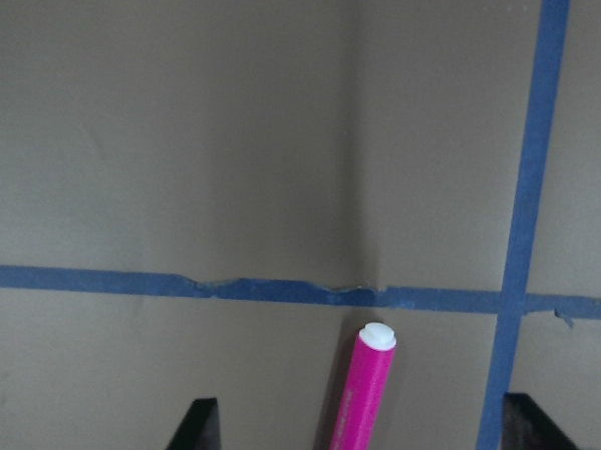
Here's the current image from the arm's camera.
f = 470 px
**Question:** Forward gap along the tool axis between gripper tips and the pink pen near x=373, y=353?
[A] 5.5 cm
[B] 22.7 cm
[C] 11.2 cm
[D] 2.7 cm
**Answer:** [D]

